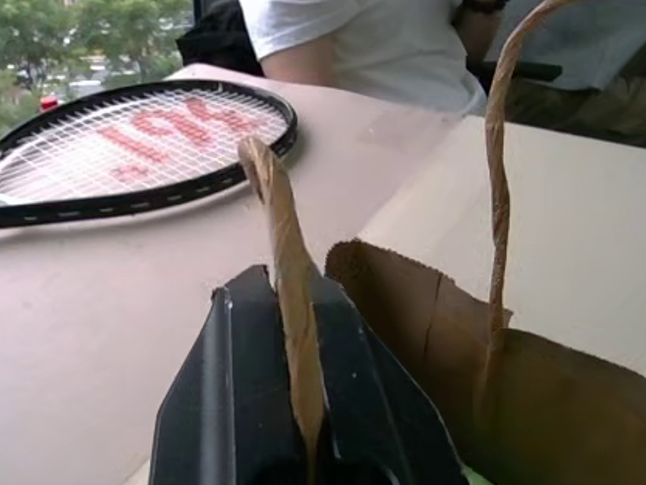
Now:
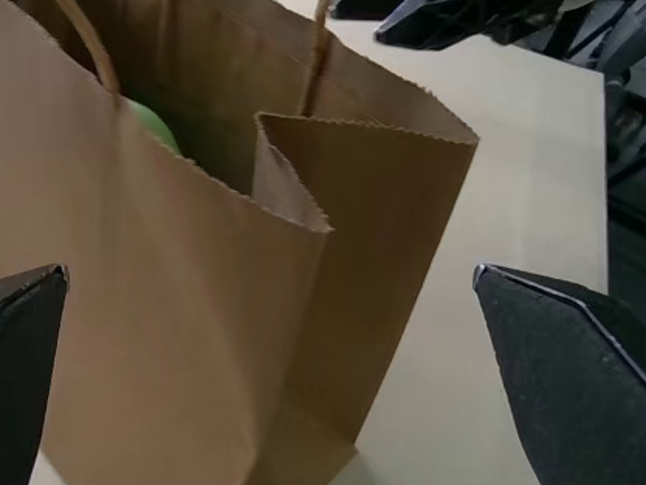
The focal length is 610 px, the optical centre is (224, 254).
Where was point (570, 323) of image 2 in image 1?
on the gripper
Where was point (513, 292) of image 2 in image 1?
on the gripper
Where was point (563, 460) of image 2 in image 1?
on the gripper
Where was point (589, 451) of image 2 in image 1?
on the gripper
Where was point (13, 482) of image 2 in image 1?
on the gripper
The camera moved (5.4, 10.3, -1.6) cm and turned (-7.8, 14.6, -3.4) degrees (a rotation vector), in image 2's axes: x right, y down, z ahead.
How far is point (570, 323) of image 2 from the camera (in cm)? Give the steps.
In image 1: it moves with the camera, so can't triangulate
Depth ~ 7.8 cm
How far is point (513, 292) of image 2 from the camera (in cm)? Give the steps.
In image 1: it moves with the camera, so can't triangulate
Depth ~ 9.3 cm
